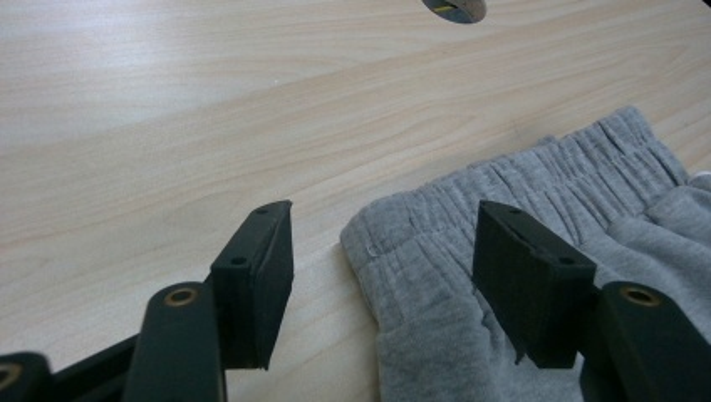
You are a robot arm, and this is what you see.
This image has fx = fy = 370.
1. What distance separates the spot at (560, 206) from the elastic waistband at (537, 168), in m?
0.022 m
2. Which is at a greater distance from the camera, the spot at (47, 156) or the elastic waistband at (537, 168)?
the elastic waistband at (537, 168)
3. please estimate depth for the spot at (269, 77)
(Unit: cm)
18.3 cm
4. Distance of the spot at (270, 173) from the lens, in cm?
16.1 cm
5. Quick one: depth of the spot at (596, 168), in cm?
18.7 cm
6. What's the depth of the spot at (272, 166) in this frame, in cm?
16.2 cm
